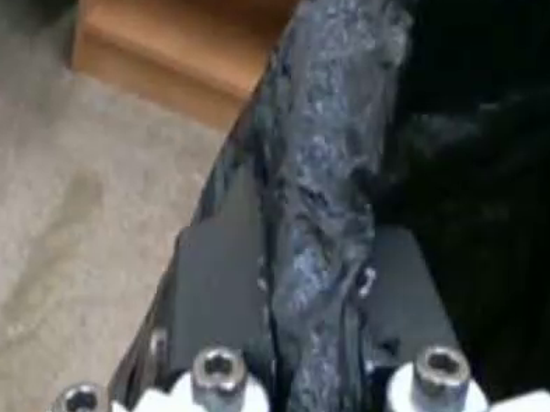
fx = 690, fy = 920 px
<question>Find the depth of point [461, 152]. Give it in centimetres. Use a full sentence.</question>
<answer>Looking through the camera, point [461, 152] is about 19.7 centimetres away.</answer>
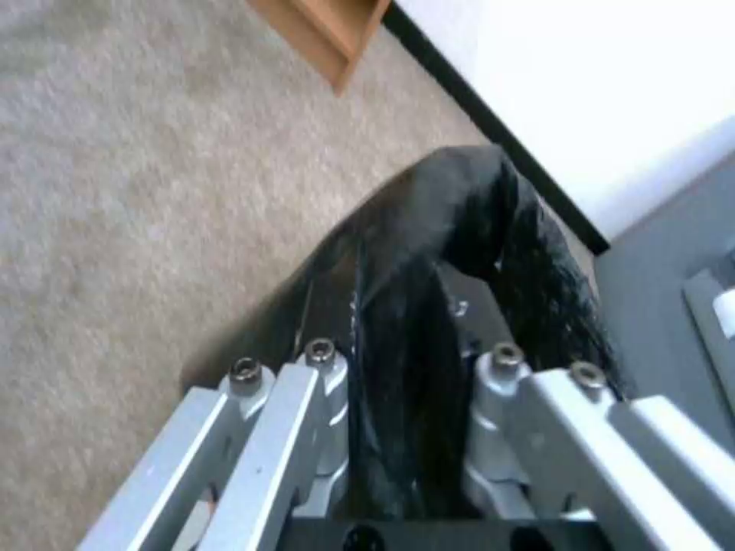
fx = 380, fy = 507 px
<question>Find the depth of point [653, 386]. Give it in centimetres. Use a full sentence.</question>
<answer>Looking through the camera, point [653, 386] is about 79.4 centimetres away.</answer>
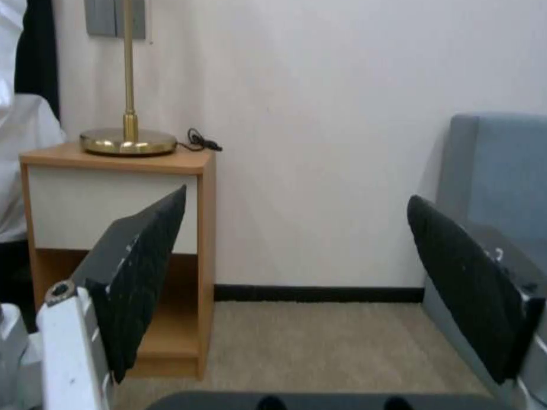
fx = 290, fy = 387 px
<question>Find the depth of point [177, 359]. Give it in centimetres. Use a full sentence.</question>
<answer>Looking through the camera, point [177, 359] is about 75.3 centimetres away.</answer>
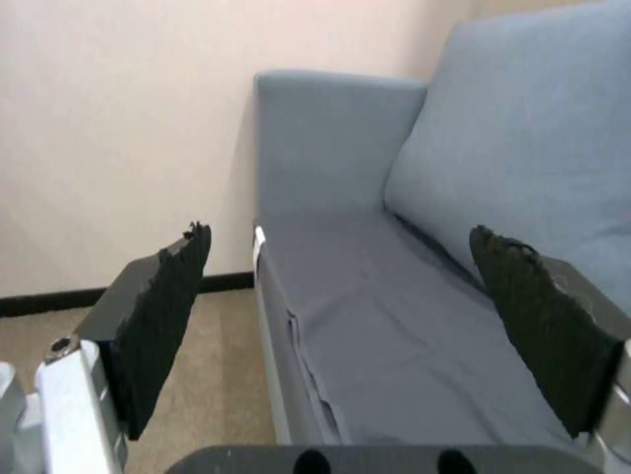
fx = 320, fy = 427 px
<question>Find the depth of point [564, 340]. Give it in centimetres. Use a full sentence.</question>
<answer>Looking through the camera, point [564, 340] is about 8.3 centimetres away.</answer>
